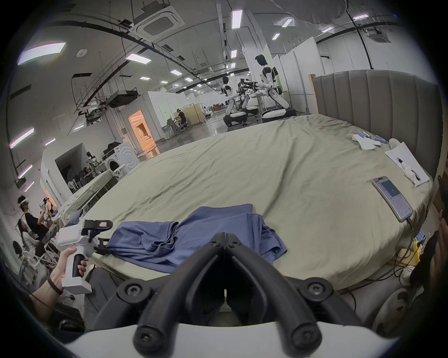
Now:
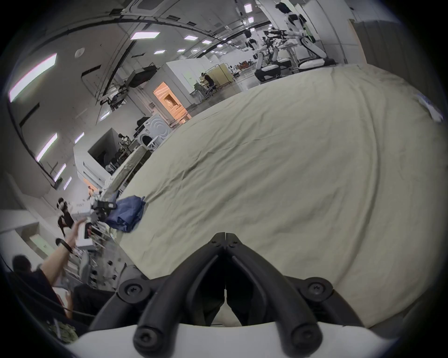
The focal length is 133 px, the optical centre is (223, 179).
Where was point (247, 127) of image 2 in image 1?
[209, 176]
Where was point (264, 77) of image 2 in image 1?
[231, 123]
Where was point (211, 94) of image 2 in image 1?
[181, 132]
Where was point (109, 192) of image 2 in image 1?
[72, 209]
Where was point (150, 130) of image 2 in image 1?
[118, 157]
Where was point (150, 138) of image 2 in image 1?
[117, 165]
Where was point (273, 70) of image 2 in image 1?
[240, 117]
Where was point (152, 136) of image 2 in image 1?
[119, 163]
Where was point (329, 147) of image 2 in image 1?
[260, 195]
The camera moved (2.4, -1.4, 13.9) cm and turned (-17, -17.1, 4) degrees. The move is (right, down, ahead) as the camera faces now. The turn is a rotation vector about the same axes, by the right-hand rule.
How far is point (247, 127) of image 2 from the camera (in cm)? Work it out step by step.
In image 1: (209, 176)
Lens distortion: small
Without the rotation = (209, 176) rotated by (17, 17.1, -4) degrees = (248, 134)
Parallax in y = 134 - 127 = 7 px, too small to triangulate
Depth ~ 39.2 cm
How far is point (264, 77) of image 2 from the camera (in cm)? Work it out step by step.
In image 1: (231, 123)
Lens distortion: too large to triangulate
Depth ~ 277.1 cm
